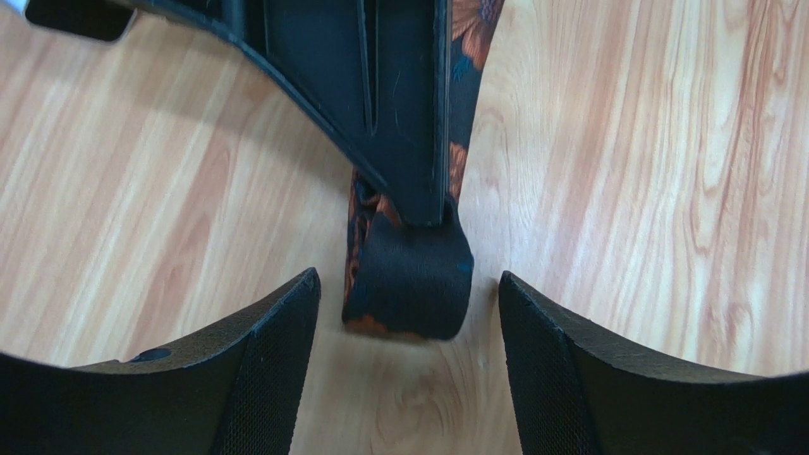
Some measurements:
The gripper tips — how far from the fabric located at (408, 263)? Answer in millimetres. Format: JSON
Answer:
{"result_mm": 19}
